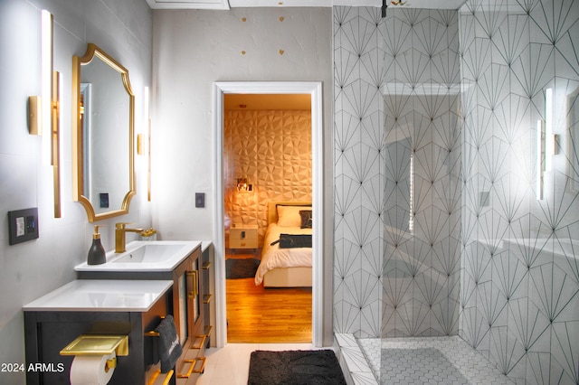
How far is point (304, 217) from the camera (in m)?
5.293
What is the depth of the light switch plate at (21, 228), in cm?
135.9
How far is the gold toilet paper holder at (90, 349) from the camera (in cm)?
128.8
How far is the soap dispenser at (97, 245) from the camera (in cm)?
180.7
